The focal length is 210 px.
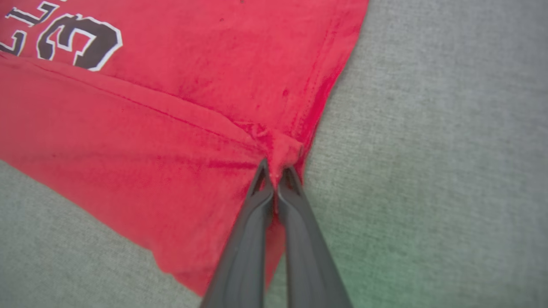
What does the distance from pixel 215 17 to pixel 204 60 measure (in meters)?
0.031

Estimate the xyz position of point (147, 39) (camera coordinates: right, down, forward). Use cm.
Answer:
(-8.0, -7.3, 13.1)

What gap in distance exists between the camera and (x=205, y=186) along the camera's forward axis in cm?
10.6

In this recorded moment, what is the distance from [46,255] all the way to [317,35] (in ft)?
0.662

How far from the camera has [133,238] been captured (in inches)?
4.17

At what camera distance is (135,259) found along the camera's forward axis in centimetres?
10.4

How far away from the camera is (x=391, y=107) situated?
103 millimetres

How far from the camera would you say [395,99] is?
0.103 meters

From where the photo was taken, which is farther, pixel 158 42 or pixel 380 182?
pixel 158 42

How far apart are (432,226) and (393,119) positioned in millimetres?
51

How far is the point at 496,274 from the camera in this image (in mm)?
82

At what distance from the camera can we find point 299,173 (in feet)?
0.326

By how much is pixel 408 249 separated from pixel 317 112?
2.91 inches

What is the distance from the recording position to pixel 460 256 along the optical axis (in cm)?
8.5

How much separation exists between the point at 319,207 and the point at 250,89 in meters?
0.071

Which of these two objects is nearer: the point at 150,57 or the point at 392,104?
the point at 392,104

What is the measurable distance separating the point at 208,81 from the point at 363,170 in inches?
3.75

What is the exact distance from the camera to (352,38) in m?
0.111

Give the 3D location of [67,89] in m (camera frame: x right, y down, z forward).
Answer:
(-0.133, -0.041, 0.131)

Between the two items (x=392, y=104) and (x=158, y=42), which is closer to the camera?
(x=392, y=104)

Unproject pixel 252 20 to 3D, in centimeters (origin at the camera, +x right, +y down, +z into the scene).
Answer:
(-1.2, -7.9, 12.3)
